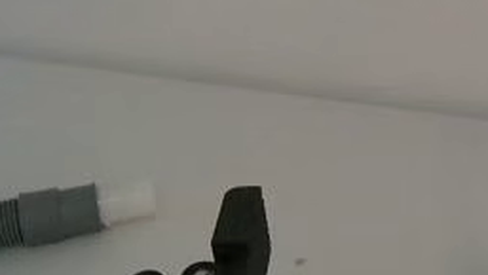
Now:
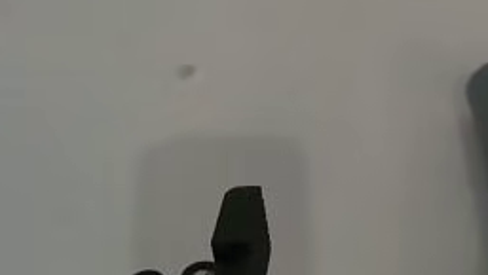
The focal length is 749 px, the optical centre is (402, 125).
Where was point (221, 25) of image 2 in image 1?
[326, 237]
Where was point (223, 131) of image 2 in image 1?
out of view
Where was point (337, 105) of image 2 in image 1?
out of view
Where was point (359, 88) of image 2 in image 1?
out of view
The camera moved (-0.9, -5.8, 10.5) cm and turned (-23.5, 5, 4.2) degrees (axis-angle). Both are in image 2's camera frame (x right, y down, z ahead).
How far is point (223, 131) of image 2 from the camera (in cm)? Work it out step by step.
Match in image 1: out of view, so can't triangulate
Depth by eye: about 23.5 cm
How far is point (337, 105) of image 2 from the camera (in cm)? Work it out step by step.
Match in image 1: out of view, so can't triangulate
Depth by eye: about 24.3 cm
